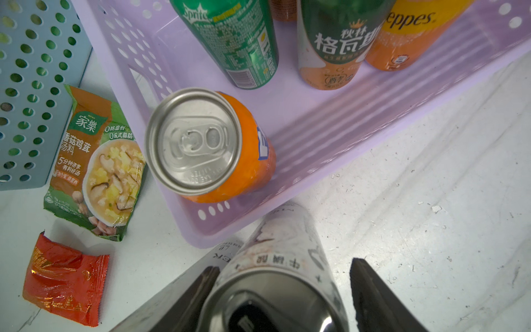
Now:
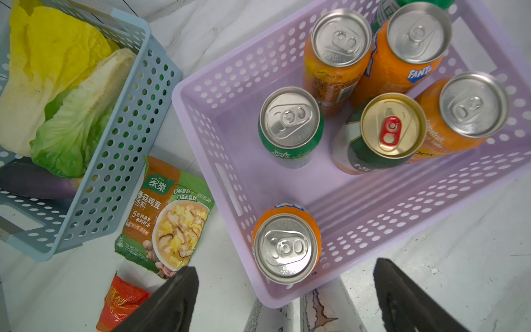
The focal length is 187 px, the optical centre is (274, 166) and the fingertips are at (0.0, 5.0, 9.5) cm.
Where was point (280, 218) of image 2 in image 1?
[185, 102]
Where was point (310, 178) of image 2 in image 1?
[273, 102]
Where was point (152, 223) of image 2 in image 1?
[83, 171]
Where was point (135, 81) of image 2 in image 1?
out of view
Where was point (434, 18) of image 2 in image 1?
out of view
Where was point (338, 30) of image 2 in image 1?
out of view
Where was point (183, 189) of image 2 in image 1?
[116, 126]
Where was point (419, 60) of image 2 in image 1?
out of view
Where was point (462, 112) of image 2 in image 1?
out of view
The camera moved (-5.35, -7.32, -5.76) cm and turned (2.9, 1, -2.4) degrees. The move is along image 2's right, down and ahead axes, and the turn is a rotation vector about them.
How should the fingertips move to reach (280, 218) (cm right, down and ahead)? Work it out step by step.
In image 1: (185, 102)
Lens distortion: small
With the camera's turn undone = (185, 102) rotated by (-2.9, -1, 2.4) degrees = (185, 108)
Disparity in y = 108 − 218 = -110 px
Pixels from centre = 108 − 166 = -58 px
Depth = (focal length × move down − pixels from centre × move ahead) ÷ disparity = (187 × (-7.32) − (-58) × (-5.76)) ÷ (-110) = (-1368.84 − 334.08) ÷ (-110) = -1702.92 ÷ (-110) = 15.5 cm
Right of the camera ≈ 0.5 cm
Down from the camera ≈ 4.1 cm
Offset = (right, down, depth) − fingertips = (0.5, 4.1, 15.5) − (0.0, 5.0, 9.5) = (0.5, -0.9, 6.0) cm
Between the fingers? no
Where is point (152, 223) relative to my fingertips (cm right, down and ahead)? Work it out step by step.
In image 1: (83, 171)
Lens distortion: small
With the camera's turn undone = (83, 171) rotated by (-2.9, -1, 2.4) degrees = (76, 172)
Disparity in x = 76 − 152 = -76 px
Pixels from centre = 76 − 274 = -198 px
Depth = (focal length × move right − pixels from centre × move ahead) ÷ disparity = (187 × (-5.35) − (-198) × (-5.76)) ÷ (-76) = (-1000.45 − 1140.48) ÷ (-76) = -2140.93 ÷ (-76) = 28.2 cm
Right of the camera ≈ -18.5 cm
Down from the camera ≈ 8.1 cm
Offset = (right, down, depth) − fingertips = (-18.5, 8.1, 28.2) − (0.0, 5.0, 9.5) = (-18.5, 3.1, 18.7) cm
Between the fingers? no
